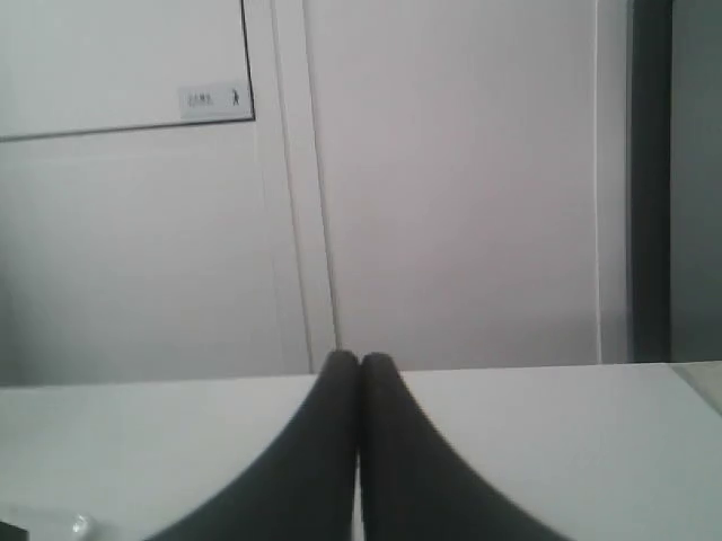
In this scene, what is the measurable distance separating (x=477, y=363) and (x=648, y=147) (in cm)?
48.9

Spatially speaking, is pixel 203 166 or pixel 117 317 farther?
pixel 117 317

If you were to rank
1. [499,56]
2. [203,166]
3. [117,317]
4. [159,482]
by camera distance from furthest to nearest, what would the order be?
[117,317], [203,166], [499,56], [159,482]

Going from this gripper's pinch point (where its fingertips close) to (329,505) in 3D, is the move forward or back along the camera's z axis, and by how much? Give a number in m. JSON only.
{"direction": "back", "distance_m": 0.056}

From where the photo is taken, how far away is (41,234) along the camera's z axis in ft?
4.130

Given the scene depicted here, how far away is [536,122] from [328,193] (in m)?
0.409

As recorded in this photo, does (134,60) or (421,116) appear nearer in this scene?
(421,116)

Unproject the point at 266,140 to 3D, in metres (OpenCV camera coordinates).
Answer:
(-0.186, -0.213, 1.116)

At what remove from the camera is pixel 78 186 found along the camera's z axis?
48.05 inches

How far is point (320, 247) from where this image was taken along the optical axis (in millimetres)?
1124

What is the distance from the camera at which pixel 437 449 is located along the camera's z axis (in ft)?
0.265

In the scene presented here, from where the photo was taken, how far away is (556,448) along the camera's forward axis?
54.7 centimetres

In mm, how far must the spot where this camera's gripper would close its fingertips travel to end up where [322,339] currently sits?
1054

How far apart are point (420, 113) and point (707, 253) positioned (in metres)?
0.533

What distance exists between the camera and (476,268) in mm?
1063

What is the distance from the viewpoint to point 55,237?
125.1 centimetres

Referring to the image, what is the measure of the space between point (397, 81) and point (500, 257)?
1.259ft

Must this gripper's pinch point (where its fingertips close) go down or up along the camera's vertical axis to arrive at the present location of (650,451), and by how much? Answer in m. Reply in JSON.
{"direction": "down", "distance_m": 0.161}

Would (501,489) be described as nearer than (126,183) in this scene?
Yes

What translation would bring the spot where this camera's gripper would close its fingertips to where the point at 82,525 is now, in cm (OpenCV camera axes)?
(-24.4, 21.6, 37.6)

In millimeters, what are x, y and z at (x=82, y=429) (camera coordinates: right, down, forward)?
(-341, 227, 693)

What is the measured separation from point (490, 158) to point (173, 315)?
2.458 feet

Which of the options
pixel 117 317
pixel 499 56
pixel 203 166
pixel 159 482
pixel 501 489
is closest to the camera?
pixel 501 489

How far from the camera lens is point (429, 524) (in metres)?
0.061

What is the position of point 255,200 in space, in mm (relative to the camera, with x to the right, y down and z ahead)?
(-214, -95, 1144)

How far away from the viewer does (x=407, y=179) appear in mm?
1066

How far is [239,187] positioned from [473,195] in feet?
1.548
